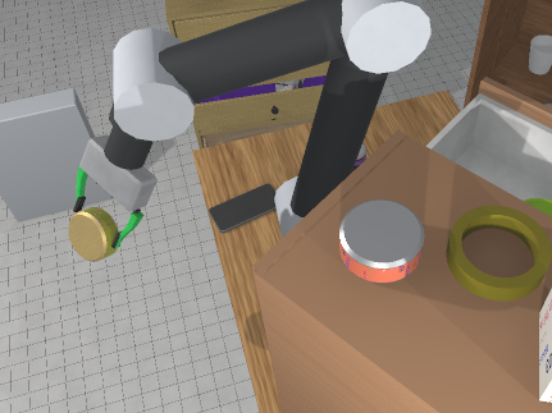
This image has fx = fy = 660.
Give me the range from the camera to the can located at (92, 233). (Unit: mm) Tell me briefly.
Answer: About 1061 mm from the camera.
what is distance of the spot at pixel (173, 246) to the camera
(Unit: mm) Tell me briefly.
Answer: Somewhere near 2457 mm.
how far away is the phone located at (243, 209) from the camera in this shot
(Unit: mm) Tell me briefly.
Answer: Maybe 1391 mm.
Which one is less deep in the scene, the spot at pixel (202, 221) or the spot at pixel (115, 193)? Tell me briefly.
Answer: Should be the spot at pixel (115, 193).
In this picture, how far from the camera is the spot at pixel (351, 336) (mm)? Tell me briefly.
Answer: About 621 mm from the camera.
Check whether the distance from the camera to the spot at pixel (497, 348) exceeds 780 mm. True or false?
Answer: false
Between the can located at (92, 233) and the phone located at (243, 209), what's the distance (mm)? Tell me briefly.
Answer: Approximately 399 mm.
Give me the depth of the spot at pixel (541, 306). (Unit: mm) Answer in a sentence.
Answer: I'd say 623 mm.
